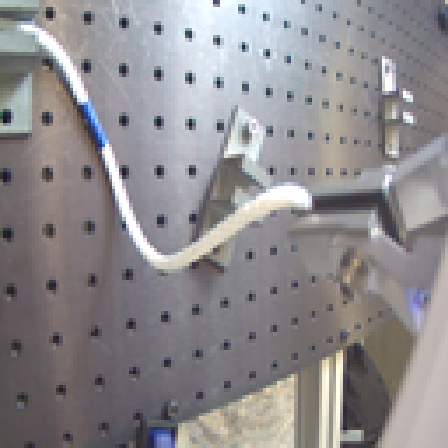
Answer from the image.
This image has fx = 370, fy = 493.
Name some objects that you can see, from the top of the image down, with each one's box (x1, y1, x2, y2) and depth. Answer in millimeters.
perforated metal board: [0, 0, 448, 448]; 206 mm
gray metal bracket: [0, 0, 38, 136]; 157 mm
gray metal bracket: [382, 56, 416, 158]; 379 mm
gray metal bracket: [200, 108, 270, 270]; 236 mm

